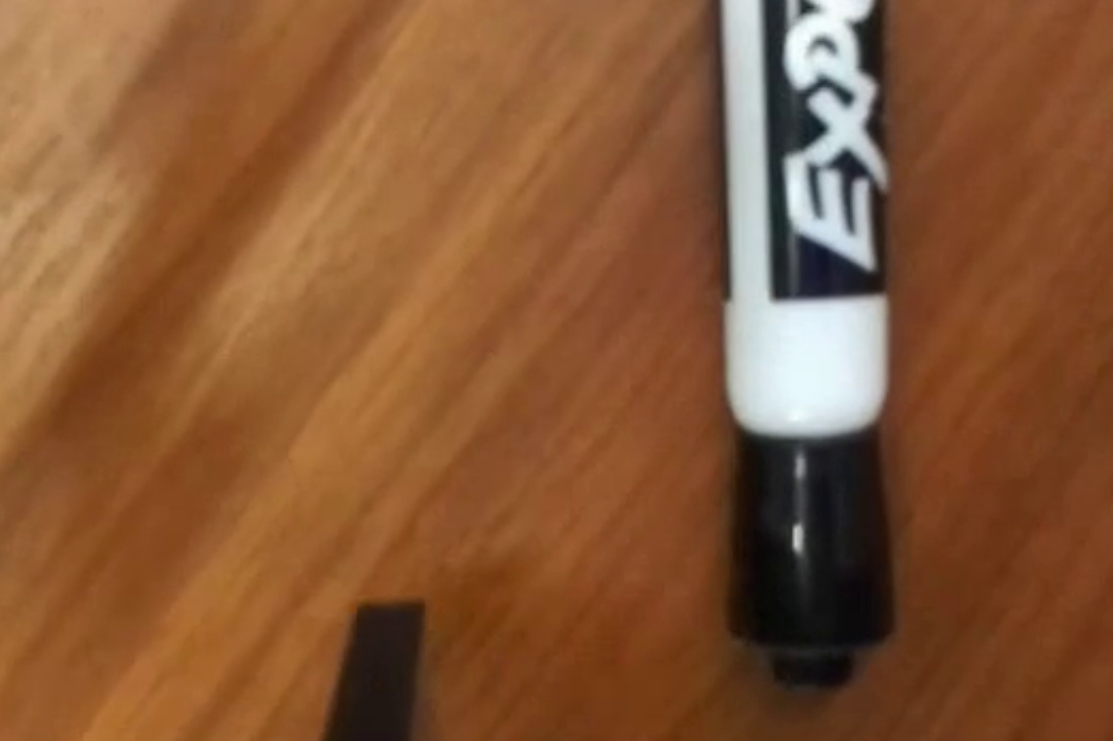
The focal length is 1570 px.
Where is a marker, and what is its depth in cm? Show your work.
Position in the image: (808, 135)
Endpoints: (725, 198), (887, 197)
Apparent size = √((887 − 725)² + (198 − 197)²) = 162 px
Actual size ≈ 1.6 cm
Depth = focal length × actual size ÷ apparent size = 1570 × 1.6 ÷ 162 = 15.5 cm
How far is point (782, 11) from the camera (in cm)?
15.6
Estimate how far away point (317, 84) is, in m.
0.170
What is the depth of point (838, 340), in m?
0.161
